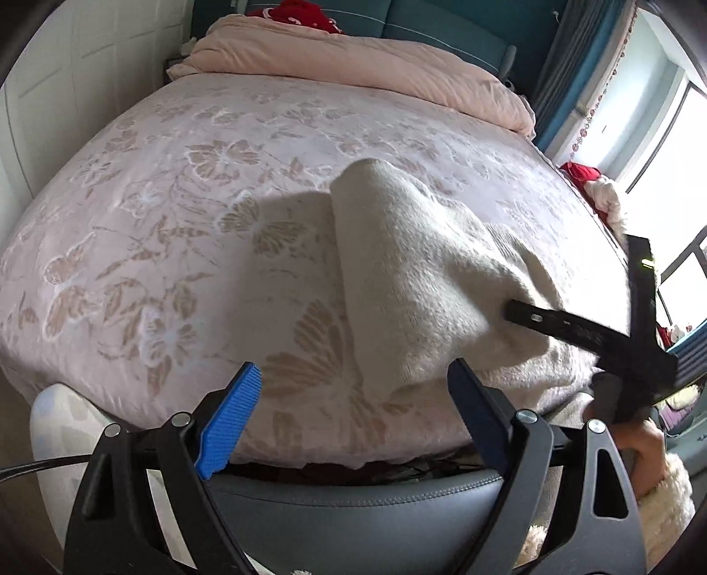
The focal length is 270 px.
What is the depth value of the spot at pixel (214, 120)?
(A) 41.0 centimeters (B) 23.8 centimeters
(A) 41.0 centimeters
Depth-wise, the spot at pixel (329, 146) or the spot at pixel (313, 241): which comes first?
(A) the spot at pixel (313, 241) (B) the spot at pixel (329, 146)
(A) the spot at pixel (313, 241)
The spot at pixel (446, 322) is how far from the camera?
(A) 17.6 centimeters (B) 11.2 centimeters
(A) 17.6 centimeters
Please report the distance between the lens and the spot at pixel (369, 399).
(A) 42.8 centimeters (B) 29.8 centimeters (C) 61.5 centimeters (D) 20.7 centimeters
(D) 20.7 centimeters
